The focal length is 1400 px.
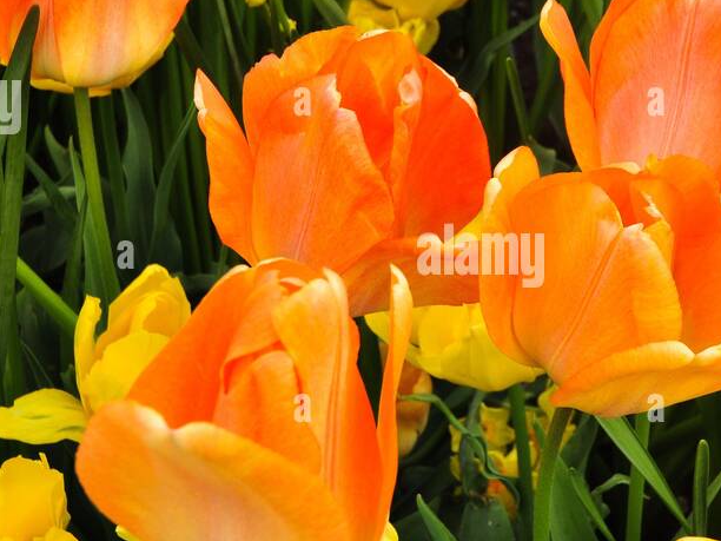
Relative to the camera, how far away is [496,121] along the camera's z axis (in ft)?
3.25

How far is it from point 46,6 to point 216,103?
0.13 metres

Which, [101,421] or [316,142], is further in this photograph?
[316,142]

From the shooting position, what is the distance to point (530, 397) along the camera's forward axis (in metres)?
0.86

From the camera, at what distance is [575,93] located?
543mm

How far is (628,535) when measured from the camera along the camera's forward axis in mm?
671

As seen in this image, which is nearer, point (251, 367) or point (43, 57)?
point (251, 367)

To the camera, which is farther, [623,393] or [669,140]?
[669,140]

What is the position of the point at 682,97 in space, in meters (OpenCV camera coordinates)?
(0.13, -0.07, 0.55)

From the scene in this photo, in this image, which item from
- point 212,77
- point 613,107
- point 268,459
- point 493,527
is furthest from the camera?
point 212,77

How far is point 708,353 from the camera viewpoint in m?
0.44

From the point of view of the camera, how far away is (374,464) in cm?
39

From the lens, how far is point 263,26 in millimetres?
982

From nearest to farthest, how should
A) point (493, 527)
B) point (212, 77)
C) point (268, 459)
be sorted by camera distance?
point (268, 459) → point (493, 527) → point (212, 77)

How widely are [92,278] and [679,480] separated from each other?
0.37 metres

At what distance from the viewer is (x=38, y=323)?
0.82 m

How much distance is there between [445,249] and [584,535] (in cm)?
24

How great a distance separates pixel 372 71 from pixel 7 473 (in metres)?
0.27

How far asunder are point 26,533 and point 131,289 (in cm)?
12

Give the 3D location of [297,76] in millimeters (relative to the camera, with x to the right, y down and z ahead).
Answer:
(-23, -73, 532)

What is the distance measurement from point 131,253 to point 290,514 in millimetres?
496

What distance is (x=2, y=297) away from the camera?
2.18 feet

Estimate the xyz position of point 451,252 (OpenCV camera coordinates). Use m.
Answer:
(0.03, -0.01, 0.48)
